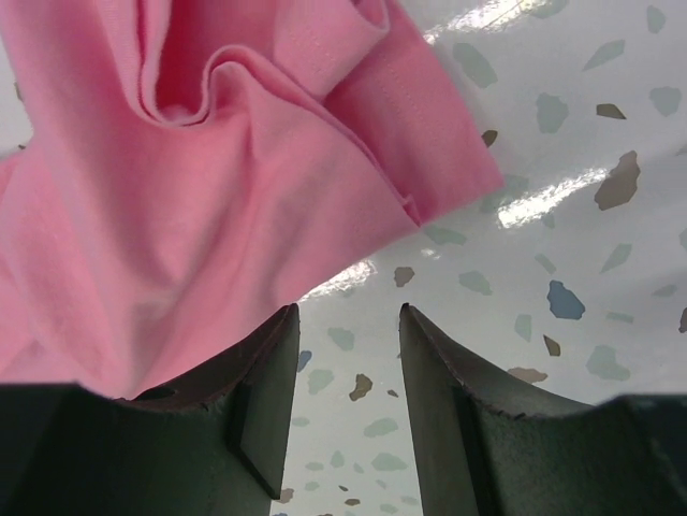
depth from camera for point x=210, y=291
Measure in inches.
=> around 7.8 in
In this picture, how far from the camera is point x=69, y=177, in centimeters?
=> around 15.0 cm
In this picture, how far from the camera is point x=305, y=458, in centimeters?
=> around 25.5 cm
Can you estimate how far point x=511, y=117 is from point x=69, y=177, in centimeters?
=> around 16.3 cm
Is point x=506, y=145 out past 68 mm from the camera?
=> yes
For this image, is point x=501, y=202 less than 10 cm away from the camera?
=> no
